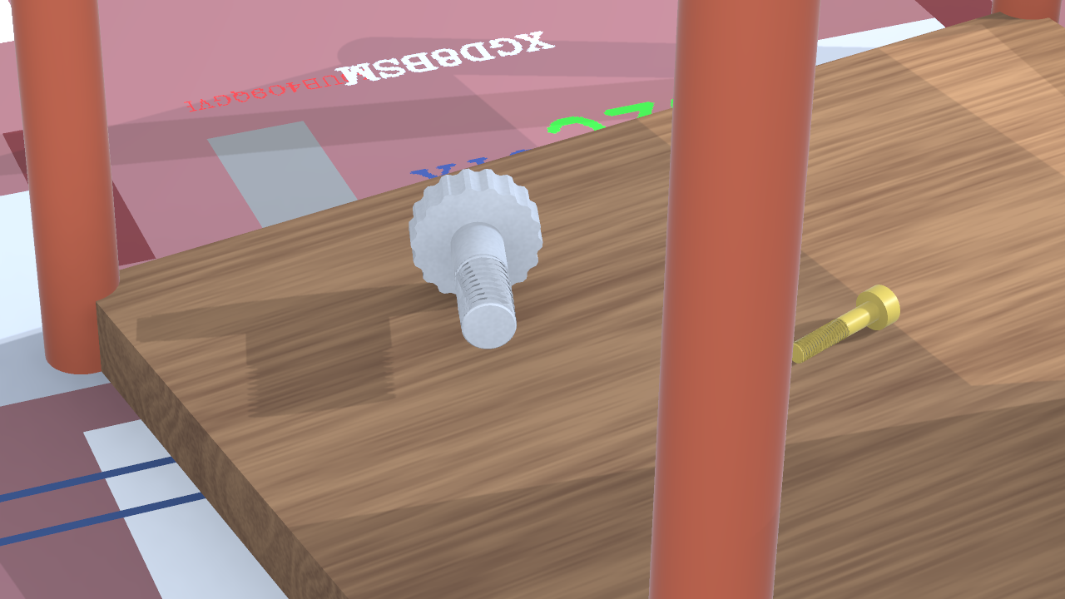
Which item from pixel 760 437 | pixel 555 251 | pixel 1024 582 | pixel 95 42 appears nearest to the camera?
pixel 760 437

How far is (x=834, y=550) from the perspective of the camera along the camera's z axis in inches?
18.02

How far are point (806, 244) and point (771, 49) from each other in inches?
9.73

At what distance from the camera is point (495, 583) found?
449 mm

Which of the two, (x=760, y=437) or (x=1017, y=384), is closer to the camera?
(x=760, y=437)

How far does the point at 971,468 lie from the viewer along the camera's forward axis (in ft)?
1.56

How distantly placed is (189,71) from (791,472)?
0.670ft

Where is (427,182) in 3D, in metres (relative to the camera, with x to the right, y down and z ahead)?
(-0.021, -0.023, 0.552)

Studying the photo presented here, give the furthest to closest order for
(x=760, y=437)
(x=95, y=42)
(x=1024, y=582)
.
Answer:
(x=95, y=42) → (x=1024, y=582) → (x=760, y=437)

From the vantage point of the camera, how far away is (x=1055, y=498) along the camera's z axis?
0.47 metres

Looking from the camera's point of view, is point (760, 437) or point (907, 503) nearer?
point (760, 437)

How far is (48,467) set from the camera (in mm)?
499

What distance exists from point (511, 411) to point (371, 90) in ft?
0.48

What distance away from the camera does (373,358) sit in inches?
19.73

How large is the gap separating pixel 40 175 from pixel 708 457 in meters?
0.21

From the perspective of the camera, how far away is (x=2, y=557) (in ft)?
1.57

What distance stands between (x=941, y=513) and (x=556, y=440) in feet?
0.22

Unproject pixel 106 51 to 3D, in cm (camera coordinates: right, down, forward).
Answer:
(-9.5, -5.5, 62.7)

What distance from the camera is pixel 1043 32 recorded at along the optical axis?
60.8 cm

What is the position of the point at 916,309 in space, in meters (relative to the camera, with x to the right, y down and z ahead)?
(0.071, 0.002, 0.517)

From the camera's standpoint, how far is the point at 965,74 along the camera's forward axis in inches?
23.31

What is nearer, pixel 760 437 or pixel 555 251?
pixel 760 437

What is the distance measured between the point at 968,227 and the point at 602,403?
93 millimetres
